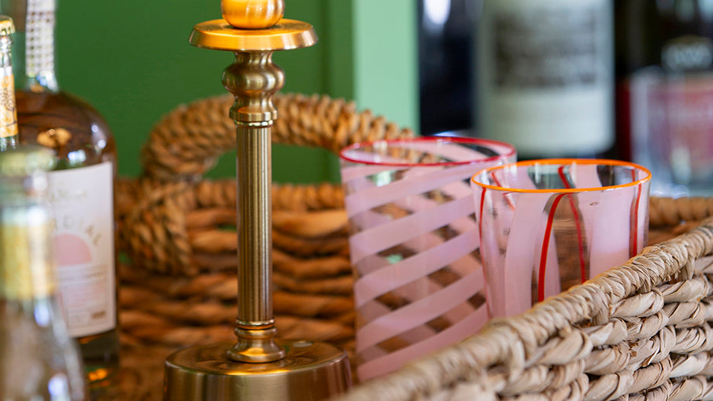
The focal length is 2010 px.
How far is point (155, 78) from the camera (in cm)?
101.7
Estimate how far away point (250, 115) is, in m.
0.781
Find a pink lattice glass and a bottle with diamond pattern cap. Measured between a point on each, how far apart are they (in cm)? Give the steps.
Pink lattice glass: pixel (414, 244), depth ≈ 83.2 cm
Bottle with diamond pattern cap: pixel (70, 168), depth ≈ 84.5 cm
Gap across the image ≈ 14.7 cm
Depth gap = 84.5 - 83.2 = 1.3 cm
Distance = sqrt(gap across the image^2 + depth gap^2) = sqrt(14.7^2 + 1.3^2) = 14.8 cm
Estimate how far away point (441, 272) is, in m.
0.831
